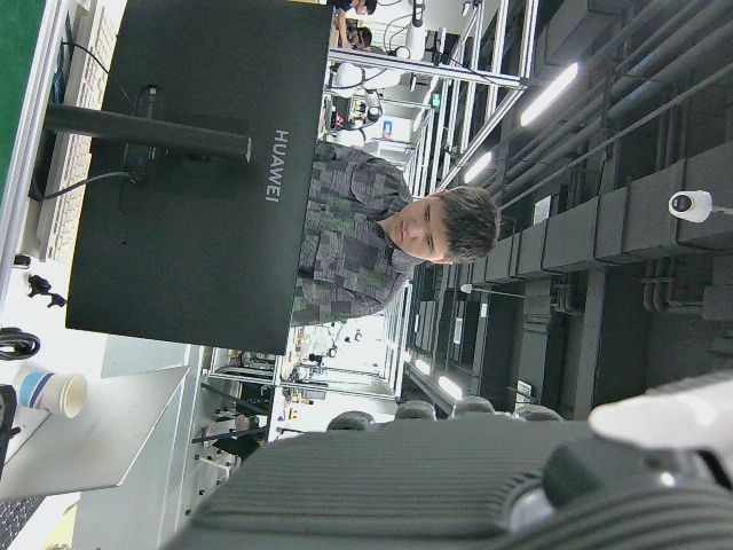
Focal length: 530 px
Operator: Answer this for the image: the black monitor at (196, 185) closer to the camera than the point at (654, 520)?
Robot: No
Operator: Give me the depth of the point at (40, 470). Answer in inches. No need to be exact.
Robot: 31 in
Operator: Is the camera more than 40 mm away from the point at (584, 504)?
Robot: Yes
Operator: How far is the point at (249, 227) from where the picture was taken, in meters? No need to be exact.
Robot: 0.76 m
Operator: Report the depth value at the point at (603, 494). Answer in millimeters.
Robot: 71 mm
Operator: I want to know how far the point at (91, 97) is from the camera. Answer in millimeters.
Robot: 833 mm
